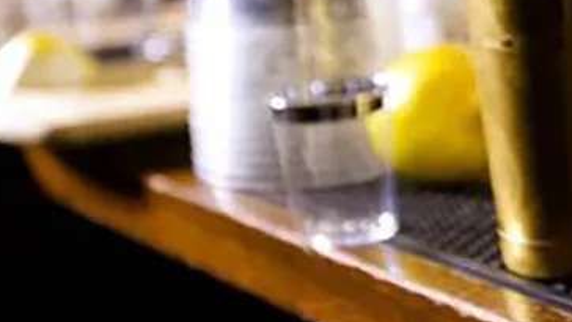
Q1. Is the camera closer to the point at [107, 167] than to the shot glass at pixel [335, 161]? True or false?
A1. False.

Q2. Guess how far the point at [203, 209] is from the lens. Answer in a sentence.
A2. In this image, the depth of the point at [203, 209] is roughly 1134 mm.

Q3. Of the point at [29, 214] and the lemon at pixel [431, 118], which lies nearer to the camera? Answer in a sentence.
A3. Of the point at [29, 214] and the lemon at pixel [431, 118], the one in front from the camera's view is the lemon at pixel [431, 118].

